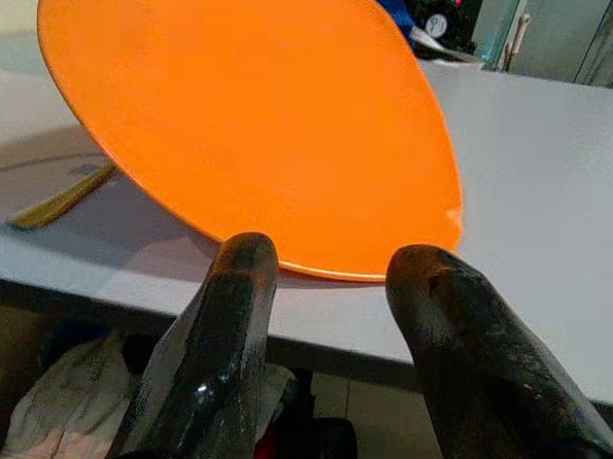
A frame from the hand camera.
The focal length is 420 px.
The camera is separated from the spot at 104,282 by 17 centimetres.
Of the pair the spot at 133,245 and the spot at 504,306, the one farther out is the spot at 133,245.
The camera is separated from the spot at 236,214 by 18 centimetres.
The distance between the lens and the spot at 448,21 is 102 centimetres.
